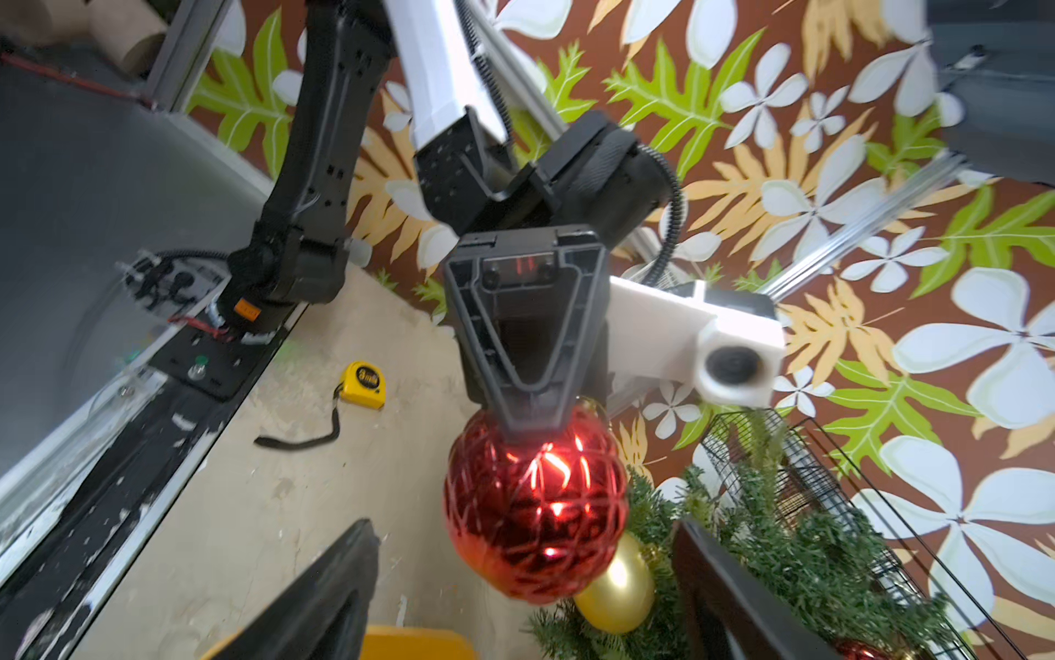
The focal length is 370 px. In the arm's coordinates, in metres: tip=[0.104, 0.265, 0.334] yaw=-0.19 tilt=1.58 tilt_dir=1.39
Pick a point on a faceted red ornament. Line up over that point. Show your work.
Faceted red ornament: pixel (536, 510)
Going straight down, the gripper lands at: (527, 540)
Gap right in the image ≈ -0.008 m (measured in the arm's xy plane; from this camera angle, the point appears right of the landing spot)
Gap up in the image ≈ -0.001 m
Image right, in the arm's axes = (cos(yaw), sin(yaw)) = (cos(-0.19), sin(-0.19)) = (0.982, -0.189)
Image up, in the arm's axes = (-sin(yaw), cos(yaw)) = (0.189, 0.982)
Move = gap right × image right + gap up × image up = -0.008 × (0.982, -0.189) + (-0.001) × (0.189, 0.982) = (-0.008, 0.001) m
Target = tip + move = (0.104, 0.265) + (-0.008, 0.001) = (0.096, 0.266) m
Distance to move = √((-0.008)² + 0.001²) = 0.008 m
Lined up already (within 0.02 m)? 0.008 < 0.02, so yes
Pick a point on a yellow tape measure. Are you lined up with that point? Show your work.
Yellow tape measure: pixel (364, 381)
Going straight down, the gripper lands at: (527, 540)
Gap right in the image ≈ -0.018 m
Gap up in the image ≈ 0.347 m
Image right, in the arm's axes = (cos(yaw), sin(yaw)) = (cos(-0.19), sin(-0.19)) = (0.982, -0.189)
Image up, in the arm's axes = (-sin(yaw), cos(yaw)) = (0.189, 0.982)
Move = gap right × image right + gap up × image up = -0.018 × (0.982, -0.189) + 0.347 × (0.189, 0.982) = (0.048, 0.344) m
Target = tip + move = (0.104, 0.265) + (0.048, 0.344) = (0.152, 0.609) m
Distance to move = √(0.048² + 0.344²) = 0.347 m
Lined up (within 0.02 m)? 0.347 ≥ 0.02, so no
